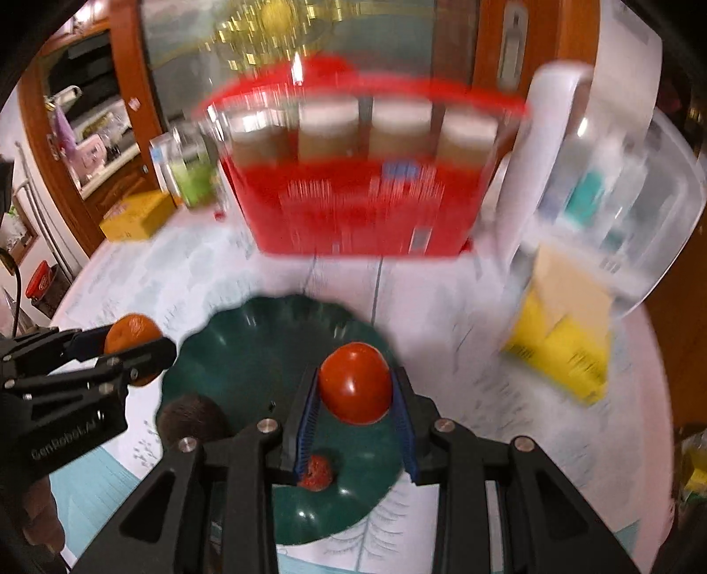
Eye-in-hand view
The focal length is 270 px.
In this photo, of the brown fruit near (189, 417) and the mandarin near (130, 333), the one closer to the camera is the mandarin.
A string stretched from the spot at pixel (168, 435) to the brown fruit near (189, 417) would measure 3.1 cm.
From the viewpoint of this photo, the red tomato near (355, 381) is 10.3 cm away.
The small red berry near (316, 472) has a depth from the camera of 17.3 cm.
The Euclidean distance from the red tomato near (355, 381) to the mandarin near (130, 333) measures 13.4 cm.
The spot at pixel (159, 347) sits 12.3 cm from the camera.
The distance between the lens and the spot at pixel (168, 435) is 16.2 cm.
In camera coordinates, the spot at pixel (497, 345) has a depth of 26.5 cm.
